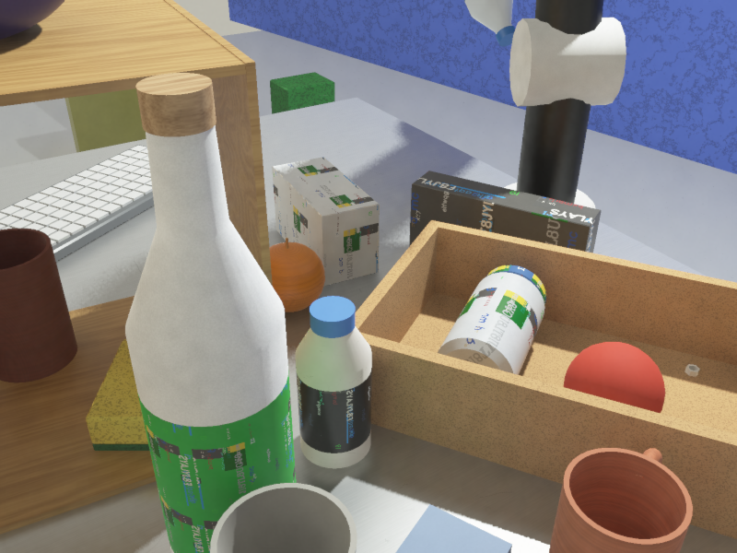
[request] Is the camera more than 0.8 meters away from the bottle near (204, 328)? (Y/N)
[reply] N
[request] So how far away from us is the box near (327, 217) in this picture? Report lengths in metres.
[reply] 0.69 meters
[request] Based on this photo, what's the distance between the jar near (498, 320) and the bottle near (204, 328)? Report lengths in metres.
[reply] 0.30 meters
